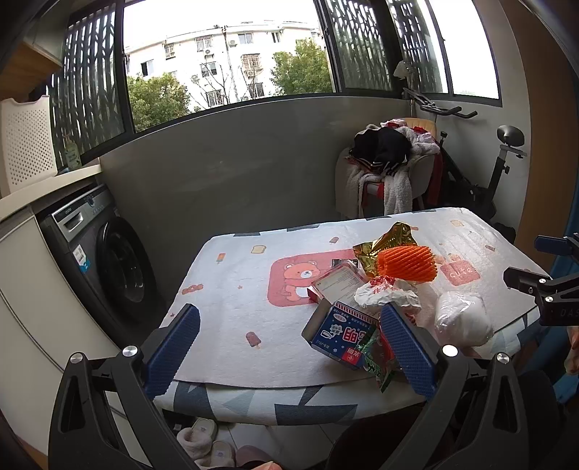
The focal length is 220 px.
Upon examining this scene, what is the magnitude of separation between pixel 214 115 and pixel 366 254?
102.2 centimetres

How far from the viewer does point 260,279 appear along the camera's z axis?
523 millimetres

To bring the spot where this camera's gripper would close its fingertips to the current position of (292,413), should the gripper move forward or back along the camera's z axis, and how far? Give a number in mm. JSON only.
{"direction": "forward", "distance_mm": 116}

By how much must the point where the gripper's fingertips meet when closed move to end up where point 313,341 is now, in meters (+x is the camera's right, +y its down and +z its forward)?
(0.036, 0.106, 0.156)

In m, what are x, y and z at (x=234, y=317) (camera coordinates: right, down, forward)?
(-0.109, 0.157, 0.426)

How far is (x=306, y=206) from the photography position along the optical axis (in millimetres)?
1452

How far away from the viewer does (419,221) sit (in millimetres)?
627

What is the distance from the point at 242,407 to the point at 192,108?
1.423 m

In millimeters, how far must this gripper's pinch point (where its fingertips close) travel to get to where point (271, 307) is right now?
328

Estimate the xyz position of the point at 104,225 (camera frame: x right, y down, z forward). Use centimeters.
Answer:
(-71.6, -5.7, 64.6)

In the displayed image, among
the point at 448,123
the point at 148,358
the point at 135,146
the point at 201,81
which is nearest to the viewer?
the point at 148,358

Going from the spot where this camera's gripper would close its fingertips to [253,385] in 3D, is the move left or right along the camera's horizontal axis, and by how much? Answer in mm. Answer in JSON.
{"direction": "left", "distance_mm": 54}

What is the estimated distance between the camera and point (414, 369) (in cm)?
7.3

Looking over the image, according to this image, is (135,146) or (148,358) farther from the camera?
(135,146)

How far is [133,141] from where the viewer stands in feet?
2.735

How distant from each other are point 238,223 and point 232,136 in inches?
19.93

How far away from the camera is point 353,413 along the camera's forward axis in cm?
23.2

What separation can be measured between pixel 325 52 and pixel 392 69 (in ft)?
2.404

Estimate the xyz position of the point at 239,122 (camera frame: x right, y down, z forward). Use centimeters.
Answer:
(-25.8, -63.1, 105.2)

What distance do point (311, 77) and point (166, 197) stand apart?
126.6cm

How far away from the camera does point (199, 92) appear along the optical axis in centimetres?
105.7

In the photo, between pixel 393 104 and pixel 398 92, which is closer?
pixel 393 104

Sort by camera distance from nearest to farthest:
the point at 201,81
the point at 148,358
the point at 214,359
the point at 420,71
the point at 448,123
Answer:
the point at 148,358
the point at 214,359
the point at 201,81
the point at 448,123
the point at 420,71

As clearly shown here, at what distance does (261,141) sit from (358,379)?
1.187 metres

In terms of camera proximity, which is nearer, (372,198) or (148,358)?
(148,358)

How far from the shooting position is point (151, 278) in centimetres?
96.3

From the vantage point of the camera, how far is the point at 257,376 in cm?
30.5
